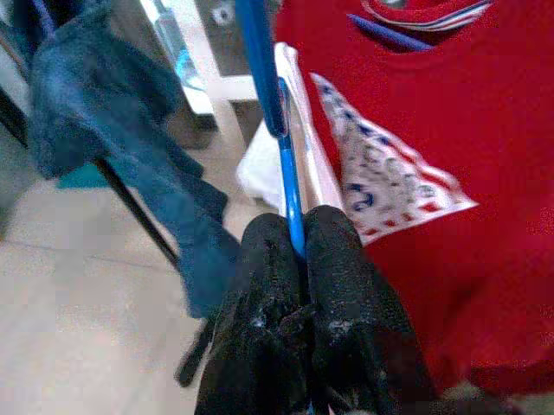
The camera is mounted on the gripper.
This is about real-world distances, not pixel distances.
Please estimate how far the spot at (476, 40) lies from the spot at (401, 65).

2.4 inches

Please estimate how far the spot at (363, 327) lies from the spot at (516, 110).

8.0 inches

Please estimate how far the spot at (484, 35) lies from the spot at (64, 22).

18.1 inches

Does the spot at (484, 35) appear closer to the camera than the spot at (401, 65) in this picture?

yes

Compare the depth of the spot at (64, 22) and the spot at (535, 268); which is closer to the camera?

the spot at (535, 268)

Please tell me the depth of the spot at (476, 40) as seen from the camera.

7.9 inches

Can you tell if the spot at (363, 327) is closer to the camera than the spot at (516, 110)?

yes

